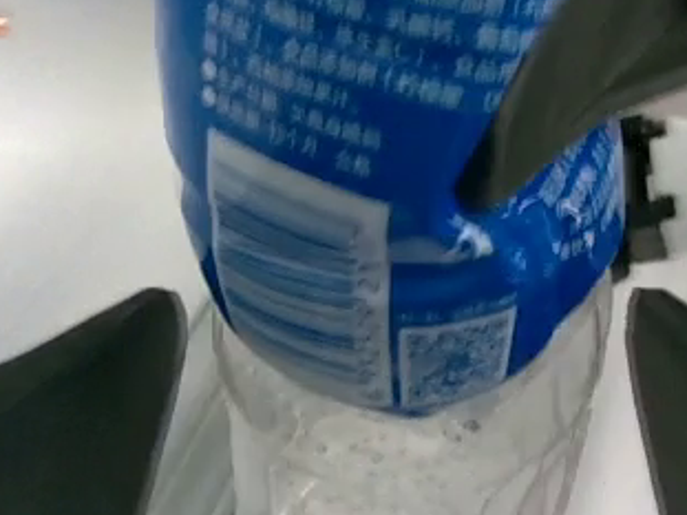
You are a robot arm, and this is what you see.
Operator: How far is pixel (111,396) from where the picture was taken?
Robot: Its depth is about 0.127 m.
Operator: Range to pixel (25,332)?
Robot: Maybe 0.366 m.
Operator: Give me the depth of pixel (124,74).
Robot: 0.423 m or so.
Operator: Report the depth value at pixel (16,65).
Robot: That's 0.386 m.
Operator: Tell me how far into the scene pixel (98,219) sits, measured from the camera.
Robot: Approximately 0.397 m.
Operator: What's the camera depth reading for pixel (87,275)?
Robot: That's 0.389 m.
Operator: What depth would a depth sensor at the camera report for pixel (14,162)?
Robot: Estimated at 0.377 m.
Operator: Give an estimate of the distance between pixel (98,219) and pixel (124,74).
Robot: Just about 0.076 m.
